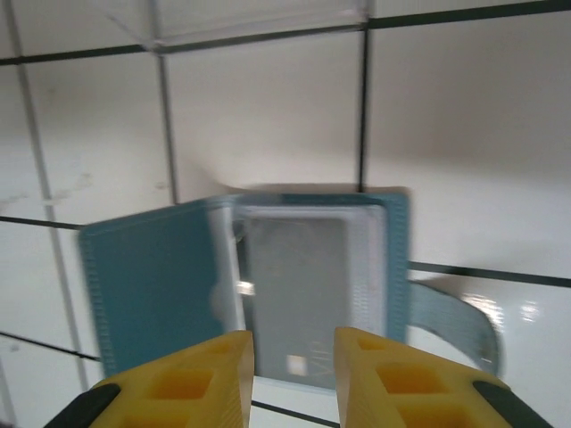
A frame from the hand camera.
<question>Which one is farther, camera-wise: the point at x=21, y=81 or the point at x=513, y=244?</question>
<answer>The point at x=21, y=81.</answer>
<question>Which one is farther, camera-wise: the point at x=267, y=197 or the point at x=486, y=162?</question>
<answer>The point at x=267, y=197.</answer>
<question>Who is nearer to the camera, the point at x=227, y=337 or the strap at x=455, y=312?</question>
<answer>The point at x=227, y=337.</answer>
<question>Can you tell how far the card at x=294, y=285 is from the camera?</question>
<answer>6.8 in.</answer>
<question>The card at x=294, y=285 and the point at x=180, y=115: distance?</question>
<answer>4.0 in.</answer>
